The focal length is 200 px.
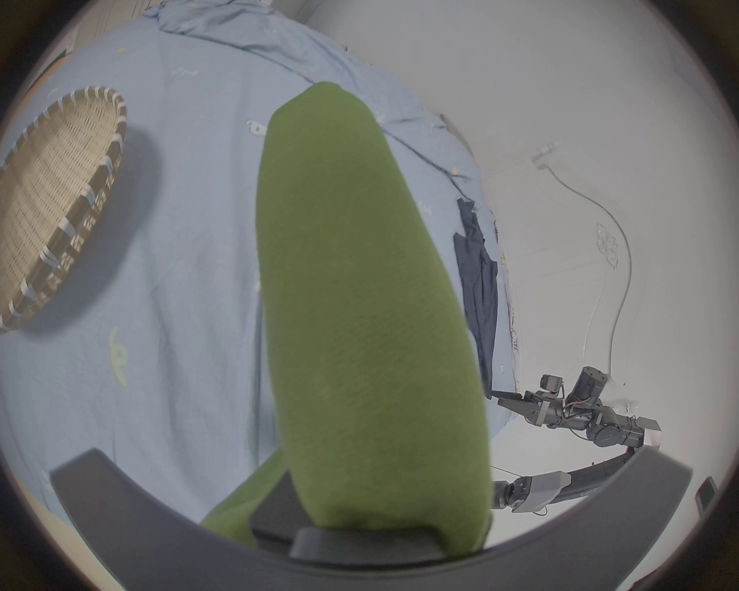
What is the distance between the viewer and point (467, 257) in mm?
589

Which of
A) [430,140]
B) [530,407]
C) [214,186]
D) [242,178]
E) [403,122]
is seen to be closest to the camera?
[214,186]

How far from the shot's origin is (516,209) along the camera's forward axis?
3.037ft

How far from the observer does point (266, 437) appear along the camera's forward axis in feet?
0.562

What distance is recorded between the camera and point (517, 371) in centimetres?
77.2

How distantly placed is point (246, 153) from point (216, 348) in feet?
0.836

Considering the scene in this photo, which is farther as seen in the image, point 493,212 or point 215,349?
point 493,212

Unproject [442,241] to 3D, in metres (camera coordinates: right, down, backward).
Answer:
(0.201, -0.148, -0.513)

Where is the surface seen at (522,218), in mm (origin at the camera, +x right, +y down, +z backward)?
(850, -429, -894)

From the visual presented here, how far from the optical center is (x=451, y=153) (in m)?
0.630

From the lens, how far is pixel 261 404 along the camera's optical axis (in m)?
0.180

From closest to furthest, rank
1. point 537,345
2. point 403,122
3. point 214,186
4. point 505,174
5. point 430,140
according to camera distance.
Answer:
point 214,186 < point 403,122 < point 430,140 < point 537,345 < point 505,174

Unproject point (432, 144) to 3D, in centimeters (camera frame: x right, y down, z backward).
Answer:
(21.8, -51.8, -56.3)

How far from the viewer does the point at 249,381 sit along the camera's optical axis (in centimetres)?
17.8

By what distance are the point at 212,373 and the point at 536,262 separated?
121.0 centimetres

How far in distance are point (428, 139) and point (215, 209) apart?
2.204 ft

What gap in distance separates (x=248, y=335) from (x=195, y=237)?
0.121 meters

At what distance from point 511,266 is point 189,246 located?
1.214 meters

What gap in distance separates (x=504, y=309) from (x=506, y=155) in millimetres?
1074

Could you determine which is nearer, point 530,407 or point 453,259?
point 530,407

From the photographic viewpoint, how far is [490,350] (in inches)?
22.30

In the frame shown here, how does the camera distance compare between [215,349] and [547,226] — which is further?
[547,226]

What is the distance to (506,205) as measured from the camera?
978 mm
